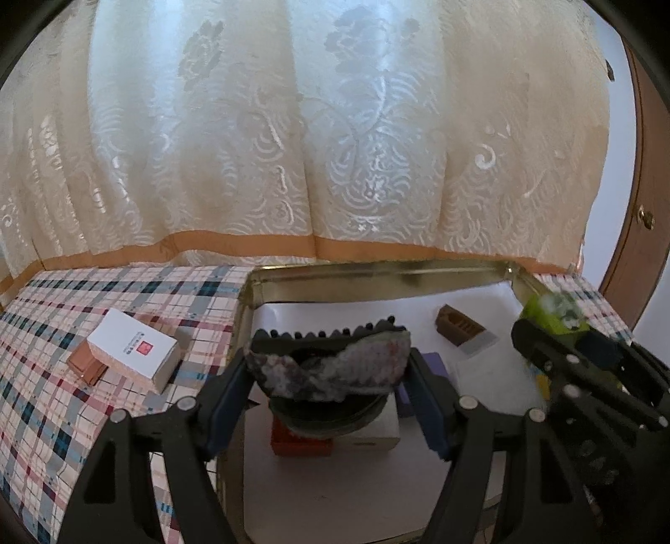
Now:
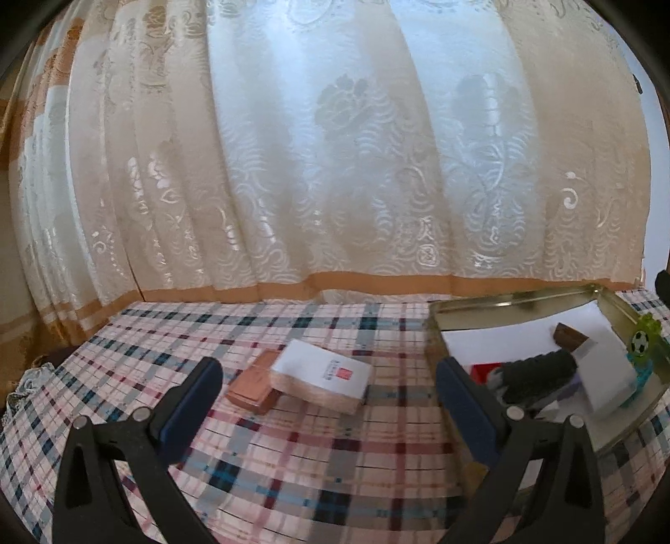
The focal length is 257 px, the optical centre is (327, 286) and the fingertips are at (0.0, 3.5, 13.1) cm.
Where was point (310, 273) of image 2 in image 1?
[169, 233]
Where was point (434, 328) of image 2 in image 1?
[246, 300]
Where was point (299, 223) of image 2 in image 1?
[155, 182]
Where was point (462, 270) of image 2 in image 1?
[327, 231]
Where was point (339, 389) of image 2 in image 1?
[134, 365]
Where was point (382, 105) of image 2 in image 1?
[230, 46]
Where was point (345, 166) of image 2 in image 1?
[196, 116]
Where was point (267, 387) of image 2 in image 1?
[92, 358]
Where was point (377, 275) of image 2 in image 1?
[229, 234]
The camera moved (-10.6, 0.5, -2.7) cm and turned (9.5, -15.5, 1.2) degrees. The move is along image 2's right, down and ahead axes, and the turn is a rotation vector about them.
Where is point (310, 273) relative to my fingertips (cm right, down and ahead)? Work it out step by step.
Same point in image 1: (169, 233)
Lens distortion: too large to triangulate
Estimated depth ≈ 37.4 cm
Right of the camera = (x - centre x) × depth / focal length = (310 - 327) × 37.4 / 257 = -2.5 cm
Down from the camera = (y - centre y) × depth / focal length = (273 - 286) × 37.4 / 257 = -1.9 cm
Offset = (right, down, depth) - fingertips = (-2.5, -1.9, 37.4) - (0.0, 3.5, 13.1) = (-2.5, -5.4, 24.3) cm
Between the fingers? no
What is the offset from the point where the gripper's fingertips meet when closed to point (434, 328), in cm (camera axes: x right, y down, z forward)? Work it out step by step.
Same point in image 1: (246, 300)
Lens distortion: too large to triangulate
Estimated depth ≈ 20.9 cm
Right of the camera ≈ 9.4 cm
Down from the camera ≈ 3.7 cm
Offset = (right, down, depth) - fingertips = (9.4, 3.7, 20.9) - (0.0, 3.5, 13.1) = (9.4, 0.2, 7.8) cm
Between the fingers? no
